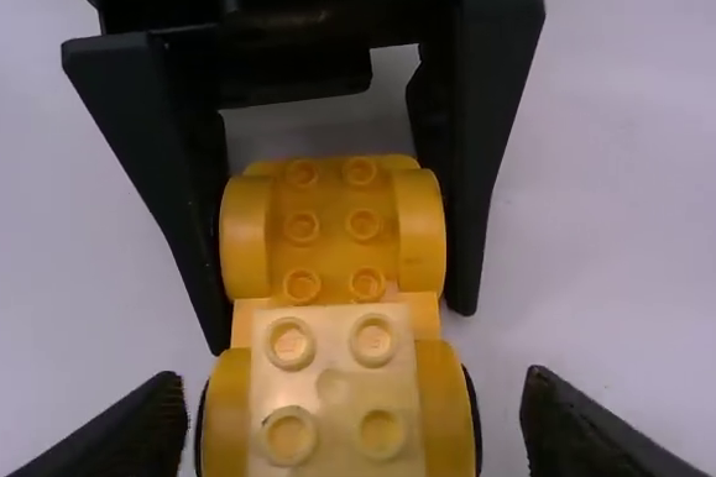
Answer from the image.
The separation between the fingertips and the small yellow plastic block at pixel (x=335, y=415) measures 0.006 m.
